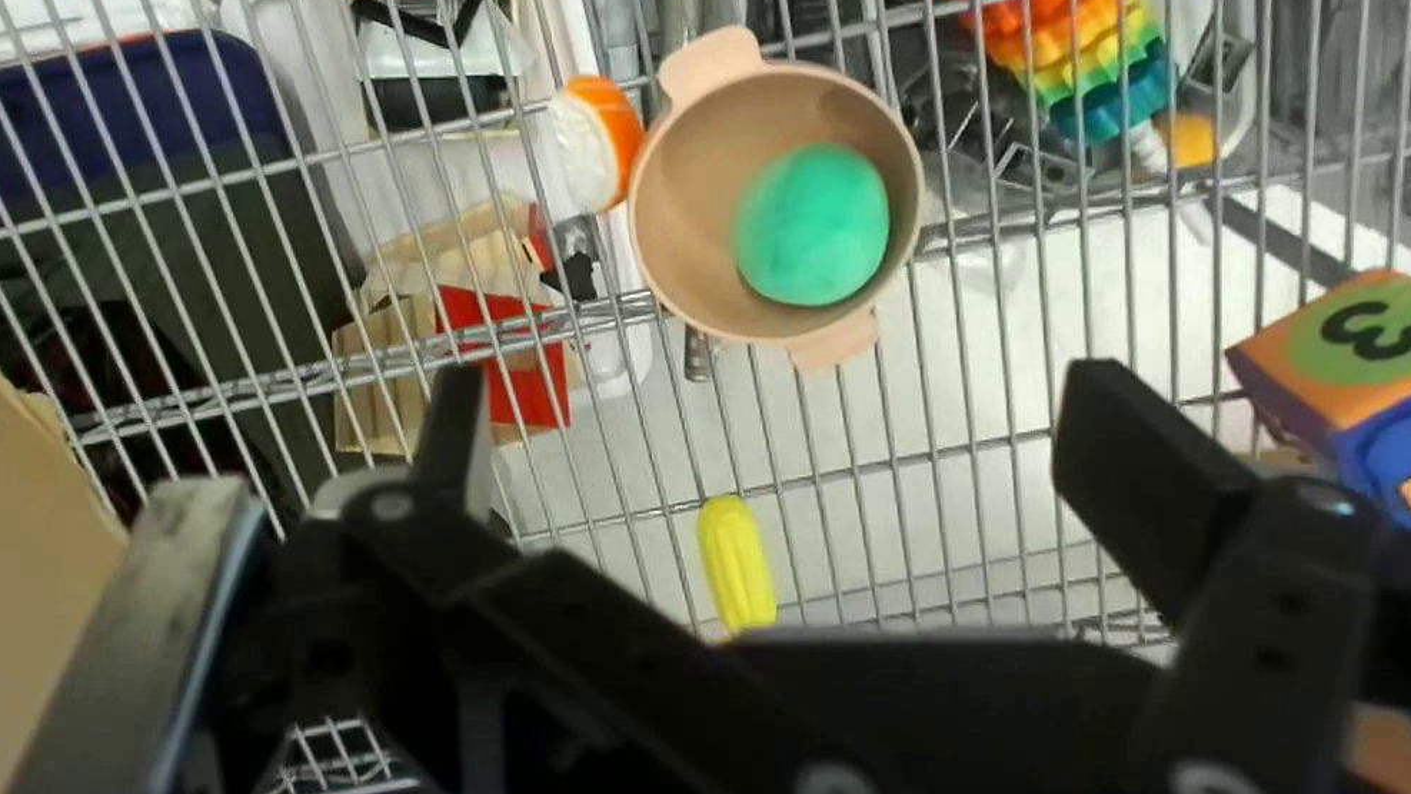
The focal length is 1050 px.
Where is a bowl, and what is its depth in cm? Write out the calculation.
Location: (689, 205)
Endpoints: (708, 335), (827, 69)
Span in the image = √((827 - 708)² + (335 - 69)²) = 291 px
Real span ≈ 12.0 cm
Distance = focal length × real span / span in the image = 1050 × 12.0 / 291 = 43.3 cm
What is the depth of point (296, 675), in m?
0.113
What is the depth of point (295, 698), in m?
0.114
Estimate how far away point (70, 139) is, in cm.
83.0
